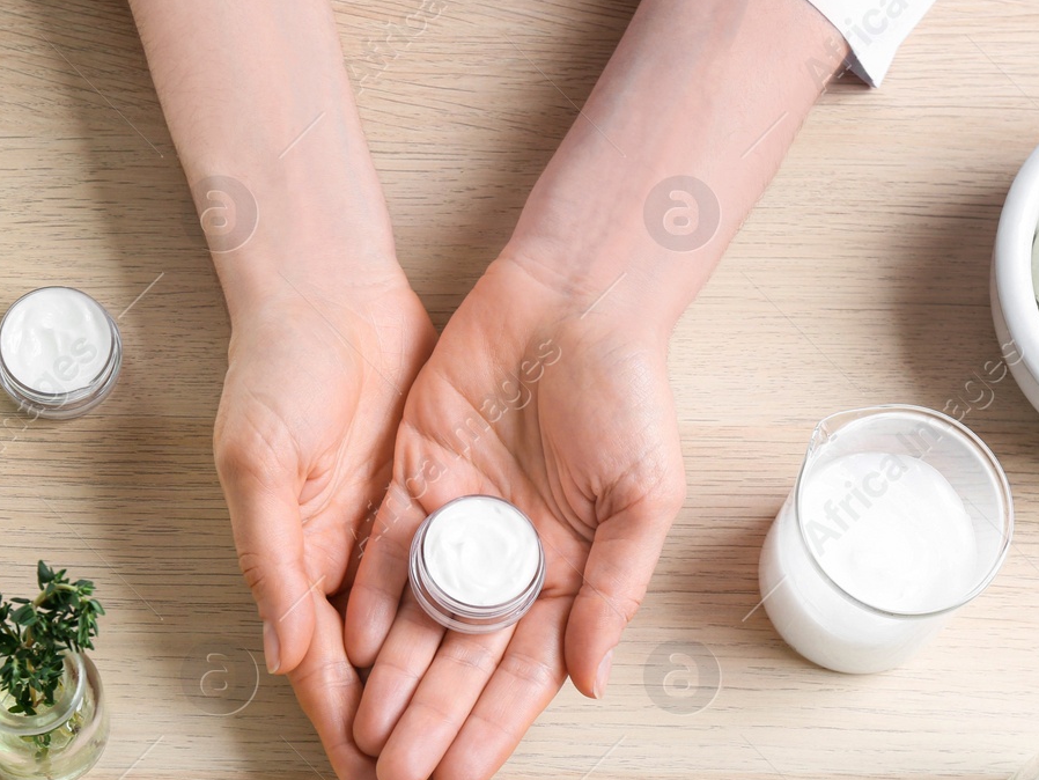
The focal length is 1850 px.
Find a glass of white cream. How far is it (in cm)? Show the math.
Position in the image: (883, 536)
Opposite edges: (802, 655), (960, 425)
Span in the image = √((960 − 802)² + (655 − 425)²) = 279 px
Real span ≈ 8.3 cm
Depth = focal length × real span / span in the image = 1850 × 8.3 / 279 = 55.0 cm
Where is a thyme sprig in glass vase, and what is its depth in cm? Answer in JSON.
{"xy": [12, 655], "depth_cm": 48.9}
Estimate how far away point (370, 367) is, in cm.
57.3
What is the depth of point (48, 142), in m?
0.595
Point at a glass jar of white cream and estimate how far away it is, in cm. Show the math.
Position in the image: (476, 564)
Opposite edges: (447, 627), (507, 503)
Span in the image = √((507 − 447)² + (627 − 503)²) = 138 px
Real span ≈ 4.0 cm
Depth = focal length × real span / span in the image = 1850 × 4.0 / 138 = 53.6 cm
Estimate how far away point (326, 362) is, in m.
0.559
